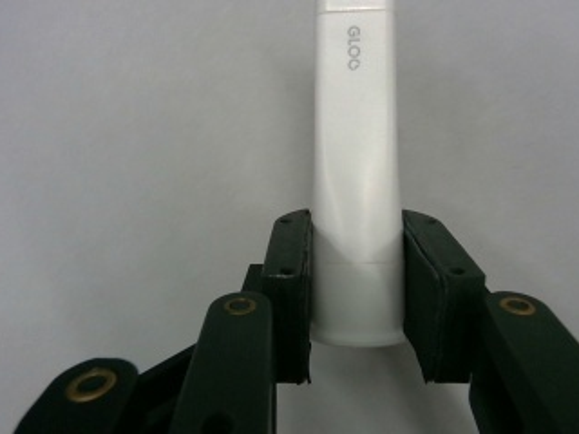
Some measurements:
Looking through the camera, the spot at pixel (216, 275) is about 12.0 cm away.
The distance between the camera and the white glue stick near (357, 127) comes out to 7.4 cm.
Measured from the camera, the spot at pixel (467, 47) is 12.9 cm away.
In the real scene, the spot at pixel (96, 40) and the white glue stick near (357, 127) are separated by 11.8 cm, point to point.
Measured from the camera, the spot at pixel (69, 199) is 13.2 cm away.
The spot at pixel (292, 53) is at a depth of 13.6 cm.
